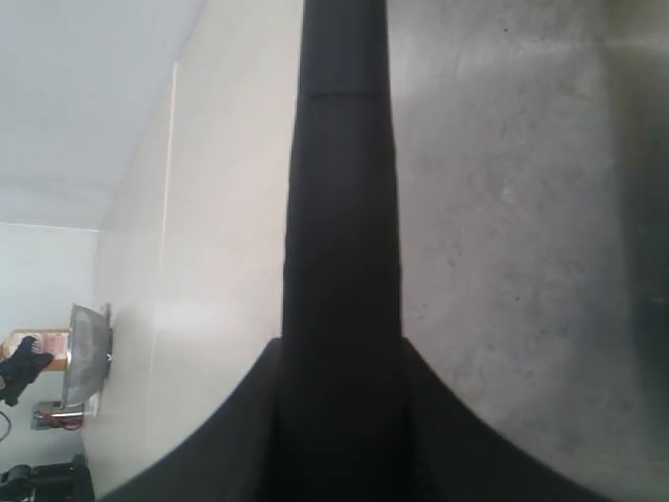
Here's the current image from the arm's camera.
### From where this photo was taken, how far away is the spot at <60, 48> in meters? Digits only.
0.657

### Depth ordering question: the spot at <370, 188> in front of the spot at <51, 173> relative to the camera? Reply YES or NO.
YES

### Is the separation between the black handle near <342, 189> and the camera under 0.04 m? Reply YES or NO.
NO

